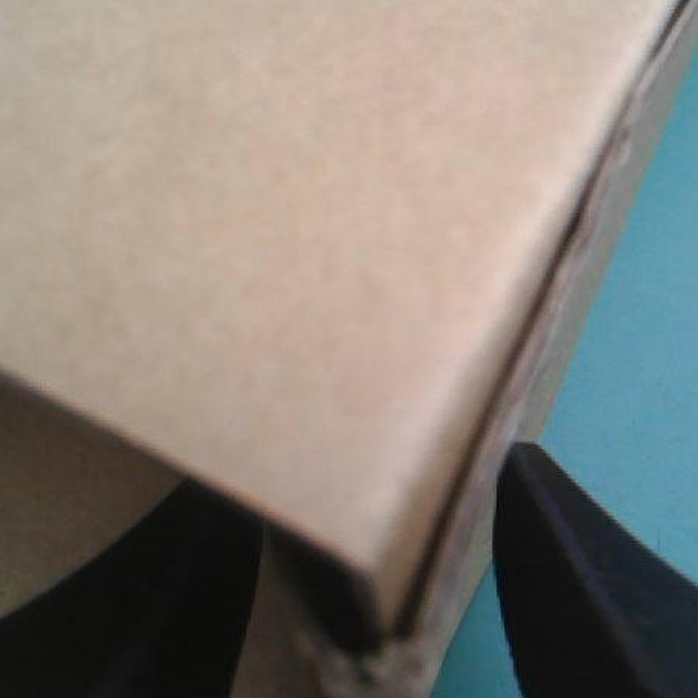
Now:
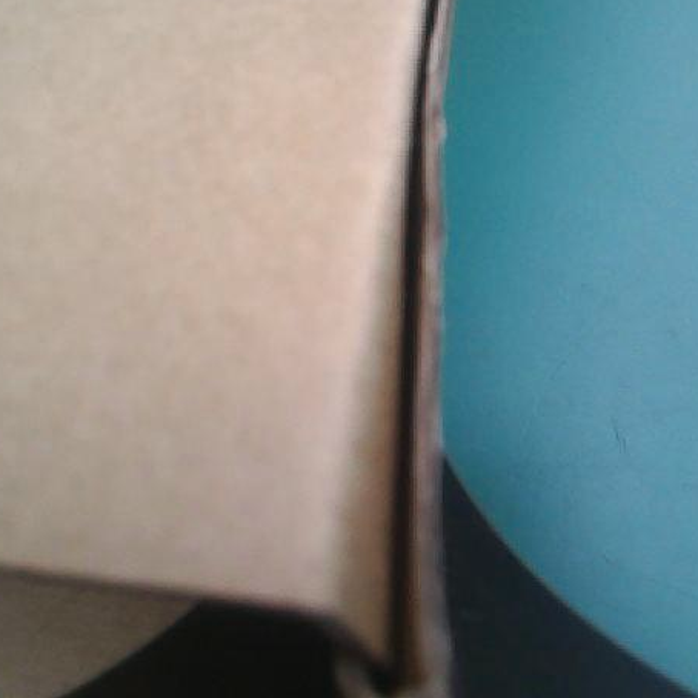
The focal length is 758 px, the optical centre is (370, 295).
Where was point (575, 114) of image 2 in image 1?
[693, 241]
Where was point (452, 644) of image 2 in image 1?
on the gripper
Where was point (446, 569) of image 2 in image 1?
on the gripper
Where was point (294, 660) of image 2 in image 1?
on the gripper
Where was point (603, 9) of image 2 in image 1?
out of view
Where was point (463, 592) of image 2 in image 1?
on the gripper
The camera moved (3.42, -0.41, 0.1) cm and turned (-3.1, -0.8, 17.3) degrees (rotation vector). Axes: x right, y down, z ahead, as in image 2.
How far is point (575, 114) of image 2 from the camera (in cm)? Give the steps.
Same point in image 1: (693, 241)
Lens distortion: small
Corrected for the turn = (693, 241) rotated by (3.1, 0.8, -17.3) degrees = (671, 103)
Shift in x = 671 - 575 = 96 px
Pixels from centre = 671 - 370 = 301 px
Depth = (focal length × move right - pixels from centre × move ahead) / shift = (758 × 3.42 - 301 × 0.1) / 96 = (2592.36 - 30.1) / 96 = 2562.26 / 96 = 26.7 cm
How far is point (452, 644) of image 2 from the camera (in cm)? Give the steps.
Same point in image 1: it moves with the camera, so can't triangulate
Depth ≈ 7.0 cm
